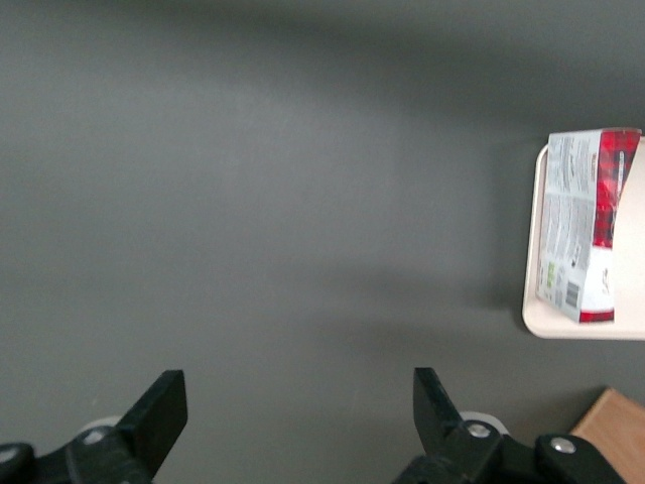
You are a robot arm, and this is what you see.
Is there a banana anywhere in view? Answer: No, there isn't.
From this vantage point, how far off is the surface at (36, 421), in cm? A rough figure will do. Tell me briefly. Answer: Roughly 58 cm from the viewpoint.
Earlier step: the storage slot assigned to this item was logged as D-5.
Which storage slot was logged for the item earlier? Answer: Slot D-5
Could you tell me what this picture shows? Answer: A plain grey surface with a red-and-white package resting in a pale tray on the right, black gripper fingers along the bottom edge, and a piece of brown wood in the lower right corner.
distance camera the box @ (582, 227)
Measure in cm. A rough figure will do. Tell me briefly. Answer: About 44 cm.
